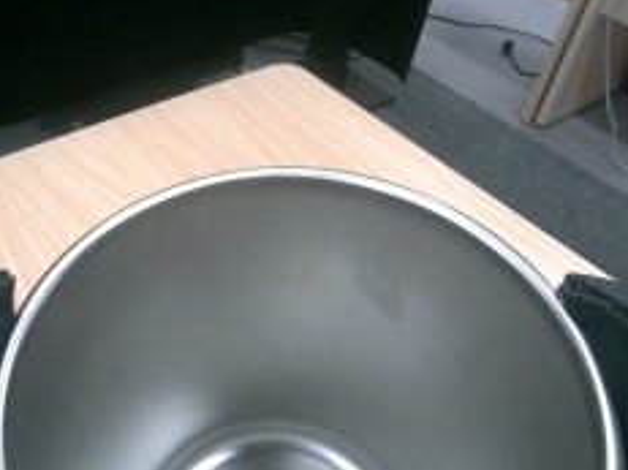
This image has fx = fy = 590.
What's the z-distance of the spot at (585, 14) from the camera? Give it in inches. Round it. 60 inches
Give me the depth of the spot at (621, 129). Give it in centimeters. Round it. 178 centimeters
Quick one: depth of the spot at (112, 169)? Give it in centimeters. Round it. 45 centimeters
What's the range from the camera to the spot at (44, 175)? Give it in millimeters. 442 millimeters
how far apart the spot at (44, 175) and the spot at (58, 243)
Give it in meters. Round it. 0.08 meters
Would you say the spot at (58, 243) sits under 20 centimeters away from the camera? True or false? false
